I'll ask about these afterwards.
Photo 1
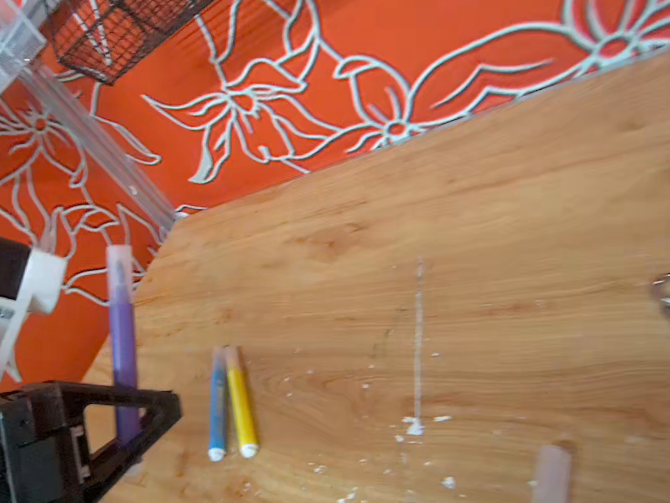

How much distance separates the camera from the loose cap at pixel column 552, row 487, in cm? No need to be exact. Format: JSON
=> {"estimate_cm": 27}
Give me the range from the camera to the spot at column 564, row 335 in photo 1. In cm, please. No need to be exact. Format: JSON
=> {"estimate_cm": 33}
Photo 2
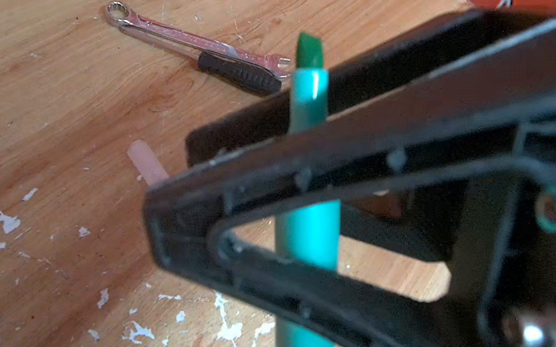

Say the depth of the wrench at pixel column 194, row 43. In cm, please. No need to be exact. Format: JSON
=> {"estimate_cm": 33}
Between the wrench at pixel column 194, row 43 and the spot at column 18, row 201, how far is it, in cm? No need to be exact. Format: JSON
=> {"estimate_cm": 18}
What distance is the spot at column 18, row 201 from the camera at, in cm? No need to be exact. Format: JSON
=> {"estimate_cm": 25}
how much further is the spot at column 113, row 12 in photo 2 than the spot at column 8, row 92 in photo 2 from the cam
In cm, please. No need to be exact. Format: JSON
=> {"estimate_cm": 5}
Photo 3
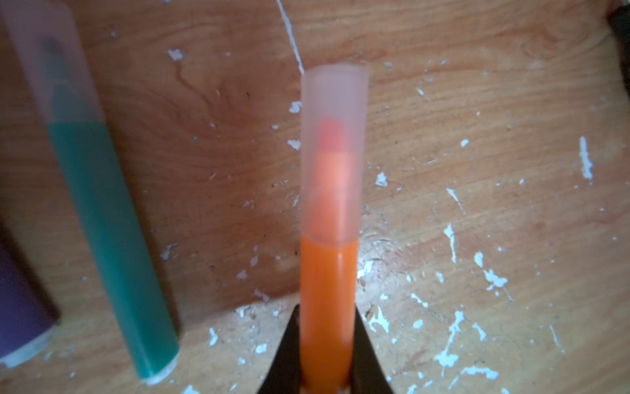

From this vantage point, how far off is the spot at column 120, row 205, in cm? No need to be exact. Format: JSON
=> {"estimate_cm": 8}
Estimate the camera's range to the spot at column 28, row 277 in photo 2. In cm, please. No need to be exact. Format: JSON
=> {"estimate_cm": 23}
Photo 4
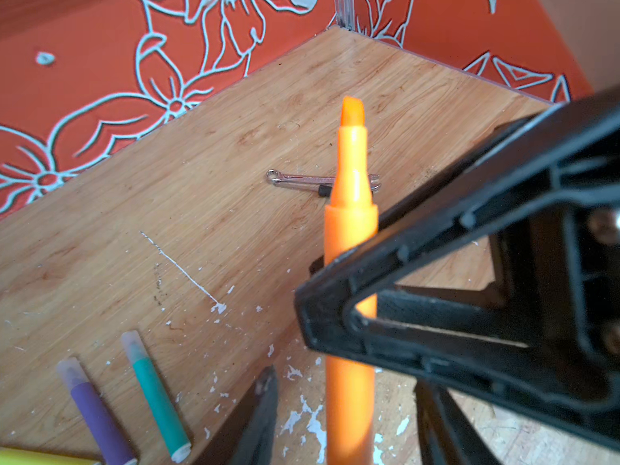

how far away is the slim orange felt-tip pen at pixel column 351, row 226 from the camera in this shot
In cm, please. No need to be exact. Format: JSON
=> {"estimate_cm": 7}
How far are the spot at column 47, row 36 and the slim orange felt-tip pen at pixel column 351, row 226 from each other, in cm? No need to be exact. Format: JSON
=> {"estimate_cm": 56}
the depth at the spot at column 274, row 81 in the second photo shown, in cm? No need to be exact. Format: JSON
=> {"estimate_cm": 31}
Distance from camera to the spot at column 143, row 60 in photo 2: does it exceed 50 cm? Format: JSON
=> {"estimate": false}
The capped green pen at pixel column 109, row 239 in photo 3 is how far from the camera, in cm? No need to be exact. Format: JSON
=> {"estimate_cm": 8}
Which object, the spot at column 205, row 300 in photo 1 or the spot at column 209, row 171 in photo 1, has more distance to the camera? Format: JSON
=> {"estimate": "spot at column 209, row 171 in photo 1"}
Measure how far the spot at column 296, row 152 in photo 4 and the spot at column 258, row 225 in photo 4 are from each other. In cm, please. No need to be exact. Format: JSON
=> {"estimate_cm": 13}
